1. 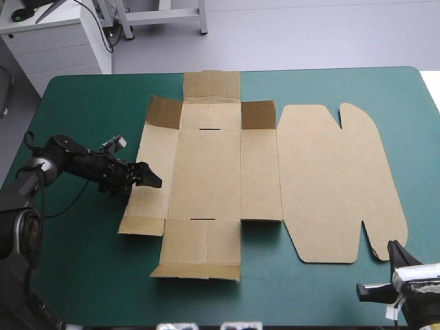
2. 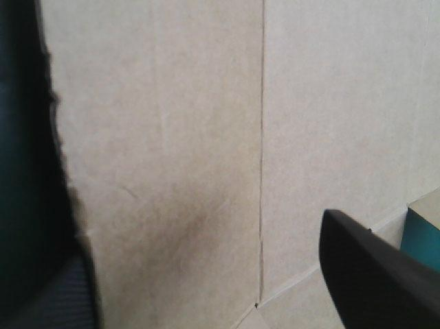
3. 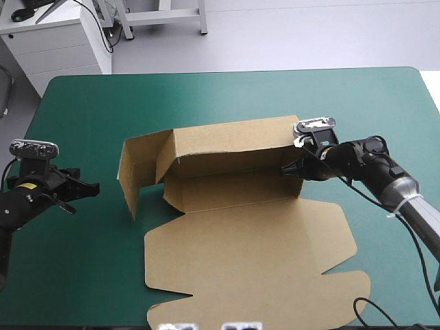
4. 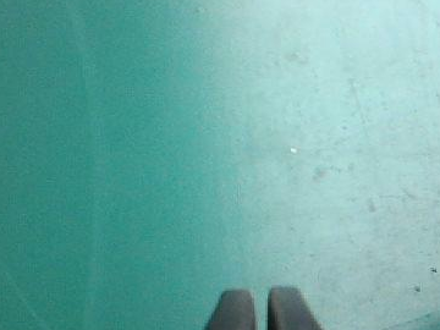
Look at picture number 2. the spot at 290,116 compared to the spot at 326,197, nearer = spot at 290,116
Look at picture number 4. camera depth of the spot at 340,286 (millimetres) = 300
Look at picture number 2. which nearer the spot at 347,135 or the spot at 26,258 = spot at 26,258
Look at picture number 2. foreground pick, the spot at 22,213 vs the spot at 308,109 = spot at 22,213
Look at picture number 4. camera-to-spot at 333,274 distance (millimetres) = 303
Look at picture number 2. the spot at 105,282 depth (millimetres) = 105
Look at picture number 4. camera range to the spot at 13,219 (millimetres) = 337
